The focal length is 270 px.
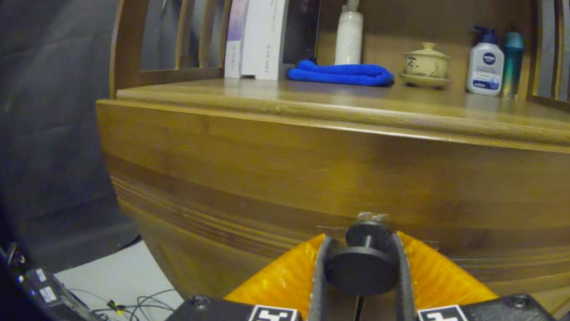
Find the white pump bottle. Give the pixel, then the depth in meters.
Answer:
[485, 67], 0.319 meters

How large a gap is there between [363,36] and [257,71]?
0.218m

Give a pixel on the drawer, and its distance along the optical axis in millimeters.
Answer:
(359, 195), 152 millimeters

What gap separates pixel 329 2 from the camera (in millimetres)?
417

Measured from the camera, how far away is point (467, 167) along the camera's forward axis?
121mm

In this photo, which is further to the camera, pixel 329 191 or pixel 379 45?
pixel 379 45

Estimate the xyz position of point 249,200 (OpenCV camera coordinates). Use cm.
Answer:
(-2.6, 3.3, 18.8)

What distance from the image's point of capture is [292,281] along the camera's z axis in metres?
0.105

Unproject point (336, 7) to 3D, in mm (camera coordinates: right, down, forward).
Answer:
(77, -323, 415)

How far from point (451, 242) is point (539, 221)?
0.065m

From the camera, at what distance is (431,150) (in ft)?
0.417

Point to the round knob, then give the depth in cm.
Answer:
[360, 264], 11.9 cm

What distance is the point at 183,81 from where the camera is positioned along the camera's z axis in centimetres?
32.7

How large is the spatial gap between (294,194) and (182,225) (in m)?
0.137

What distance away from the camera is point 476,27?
0.316 m

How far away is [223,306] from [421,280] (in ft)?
0.260

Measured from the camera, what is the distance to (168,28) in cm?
85.6

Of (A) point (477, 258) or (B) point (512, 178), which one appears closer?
(B) point (512, 178)

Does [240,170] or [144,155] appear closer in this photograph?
[240,170]

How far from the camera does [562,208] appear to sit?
0.099m
